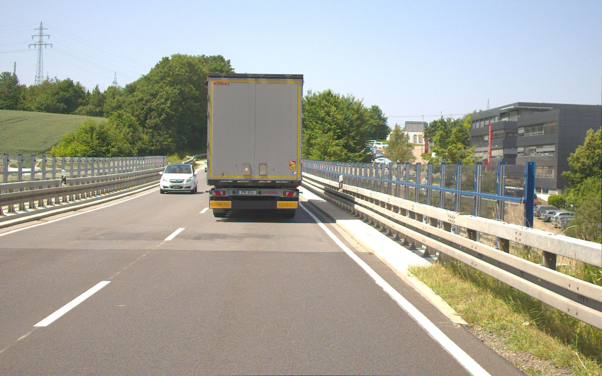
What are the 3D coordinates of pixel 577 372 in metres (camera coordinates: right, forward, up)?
(2.14, 8.25, -1.44)

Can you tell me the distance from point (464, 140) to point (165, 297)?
4425 centimetres

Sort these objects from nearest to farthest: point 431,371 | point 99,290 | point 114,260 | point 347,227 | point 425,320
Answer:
1. point 431,371
2. point 425,320
3. point 99,290
4. point 114,260
5. point 347,227

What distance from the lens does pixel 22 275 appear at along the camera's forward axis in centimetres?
1467

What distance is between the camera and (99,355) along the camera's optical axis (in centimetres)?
873

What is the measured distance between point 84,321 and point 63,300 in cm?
163

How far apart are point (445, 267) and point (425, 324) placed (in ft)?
14.9

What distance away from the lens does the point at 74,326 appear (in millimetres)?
10365

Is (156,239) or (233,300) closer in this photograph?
(233,300)

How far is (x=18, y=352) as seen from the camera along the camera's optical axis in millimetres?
8834

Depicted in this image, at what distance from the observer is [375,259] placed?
18.2 m

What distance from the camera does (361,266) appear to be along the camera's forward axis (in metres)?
16.8

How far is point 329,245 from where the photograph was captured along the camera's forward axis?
21.5 m

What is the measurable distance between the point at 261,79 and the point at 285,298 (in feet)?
52.2

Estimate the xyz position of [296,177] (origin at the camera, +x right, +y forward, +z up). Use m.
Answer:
(-0.07, 28.24, 0.17)

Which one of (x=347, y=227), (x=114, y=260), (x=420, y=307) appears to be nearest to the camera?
(x=420, y=307)

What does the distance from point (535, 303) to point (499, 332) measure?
0.54 meters

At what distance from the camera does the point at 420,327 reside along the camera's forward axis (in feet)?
34.2

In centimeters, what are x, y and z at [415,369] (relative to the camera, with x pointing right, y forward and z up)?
(90, 832, -143)

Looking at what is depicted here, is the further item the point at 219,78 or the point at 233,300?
the point at 219,78

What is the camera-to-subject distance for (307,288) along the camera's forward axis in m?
13.7

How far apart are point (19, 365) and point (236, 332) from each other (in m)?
2.30

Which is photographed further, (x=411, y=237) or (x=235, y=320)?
(x=411, y=237)
